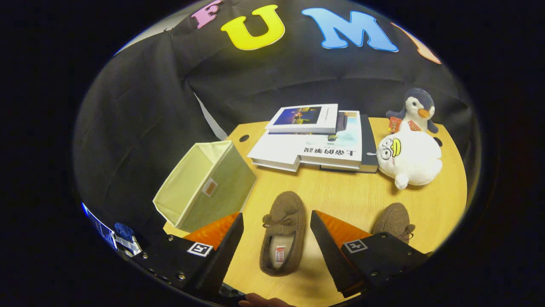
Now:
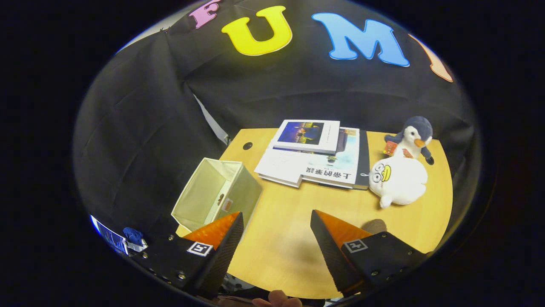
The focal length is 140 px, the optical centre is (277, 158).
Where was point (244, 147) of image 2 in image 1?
[241, 140]
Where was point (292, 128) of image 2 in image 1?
[289, 113]
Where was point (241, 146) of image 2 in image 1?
[238, 139]
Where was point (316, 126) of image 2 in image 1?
[314, 109]
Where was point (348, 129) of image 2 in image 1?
[347, 112]
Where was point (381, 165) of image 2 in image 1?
[389, 140]
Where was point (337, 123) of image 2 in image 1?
[335, 105]
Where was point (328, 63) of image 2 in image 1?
[321, 53]
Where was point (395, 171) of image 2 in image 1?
[405, 144]
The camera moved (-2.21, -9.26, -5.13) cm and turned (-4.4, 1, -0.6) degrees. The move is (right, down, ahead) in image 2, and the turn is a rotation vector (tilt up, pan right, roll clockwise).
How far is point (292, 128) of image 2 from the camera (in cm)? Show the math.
Match in image 1: (289, 113)
Lens distortion: too large to triangulate
Depth by eye: about 53.6 cm
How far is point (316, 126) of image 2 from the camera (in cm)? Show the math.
Match in image 1: (314, 109)
Lens distortion: too large to triangulate
Depth by eye: about 49.9 cm
